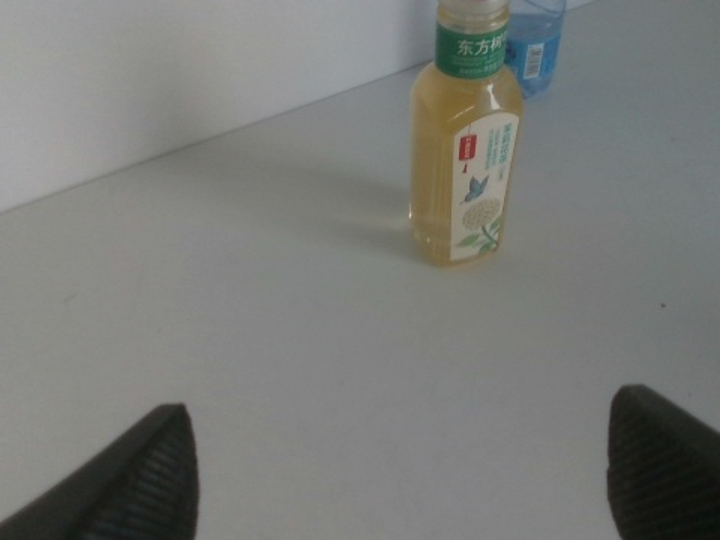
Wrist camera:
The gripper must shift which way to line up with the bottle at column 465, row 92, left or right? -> right
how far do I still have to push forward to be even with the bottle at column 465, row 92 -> 29.4 centimetres
